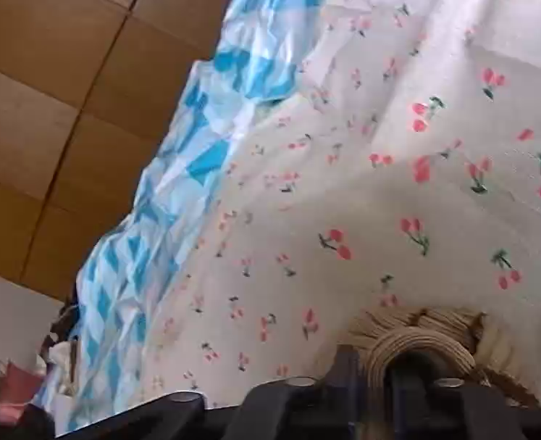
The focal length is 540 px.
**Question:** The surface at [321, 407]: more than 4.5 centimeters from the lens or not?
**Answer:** Yes

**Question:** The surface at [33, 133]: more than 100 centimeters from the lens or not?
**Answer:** Yes

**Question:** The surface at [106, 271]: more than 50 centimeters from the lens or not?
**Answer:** Yes

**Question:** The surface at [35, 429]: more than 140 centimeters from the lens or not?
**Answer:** No

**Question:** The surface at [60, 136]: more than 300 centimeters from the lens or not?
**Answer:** No

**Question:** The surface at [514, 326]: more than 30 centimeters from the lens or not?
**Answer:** No

